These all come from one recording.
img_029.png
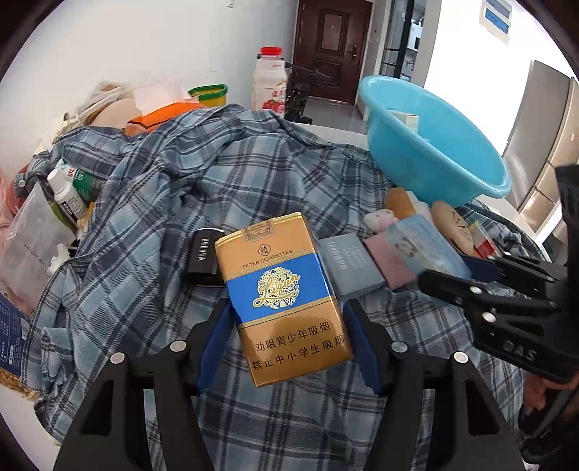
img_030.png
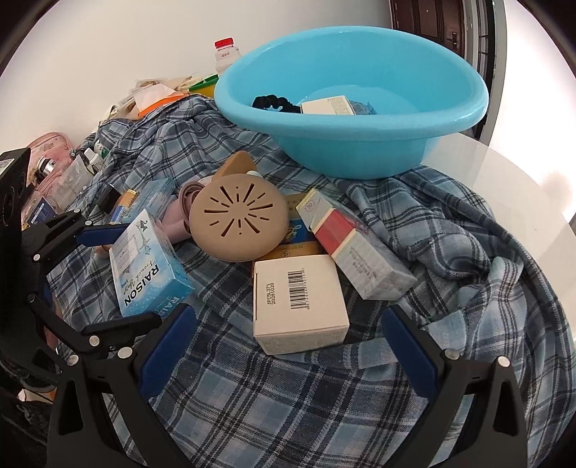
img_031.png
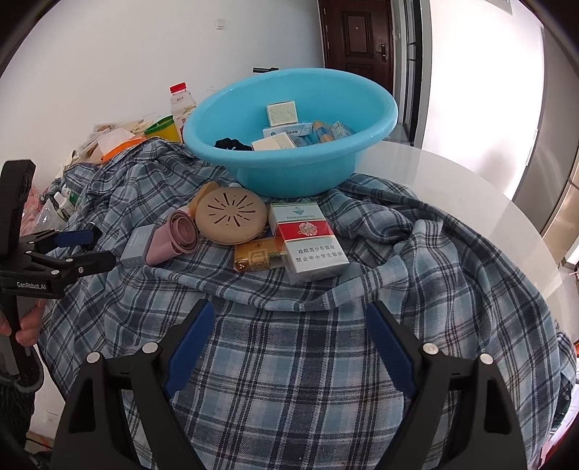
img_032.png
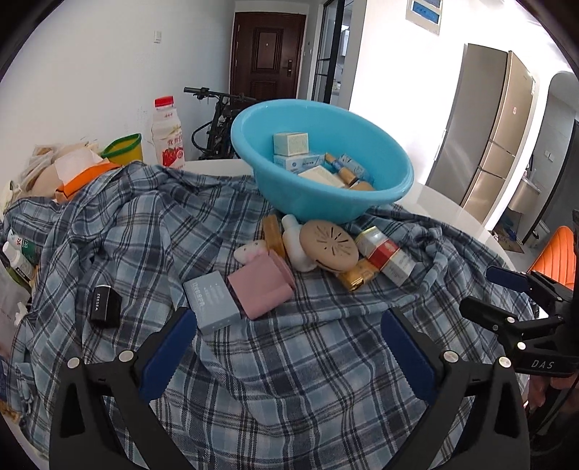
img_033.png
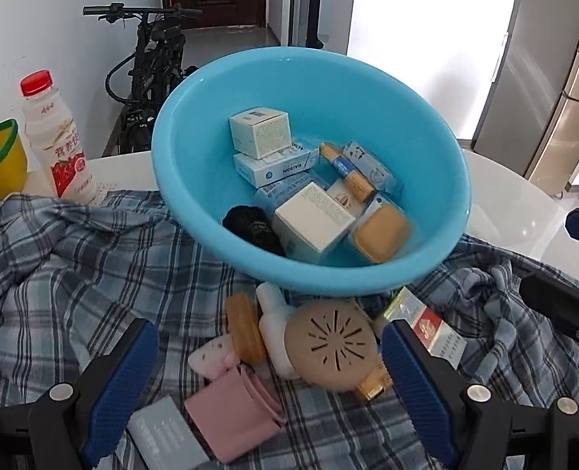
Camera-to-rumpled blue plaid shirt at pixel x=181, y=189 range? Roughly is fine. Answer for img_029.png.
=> 22 cm
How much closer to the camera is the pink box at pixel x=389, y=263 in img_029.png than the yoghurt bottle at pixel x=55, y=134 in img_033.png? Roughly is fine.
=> 11 cm
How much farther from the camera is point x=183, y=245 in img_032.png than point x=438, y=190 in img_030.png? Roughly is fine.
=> 9 cm
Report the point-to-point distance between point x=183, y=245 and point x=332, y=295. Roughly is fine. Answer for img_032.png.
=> 20 cm
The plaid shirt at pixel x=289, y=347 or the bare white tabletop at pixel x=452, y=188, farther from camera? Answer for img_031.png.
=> the bare white tabletop
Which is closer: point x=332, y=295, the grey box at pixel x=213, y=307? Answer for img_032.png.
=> the grey box at pixel x=213, y=307
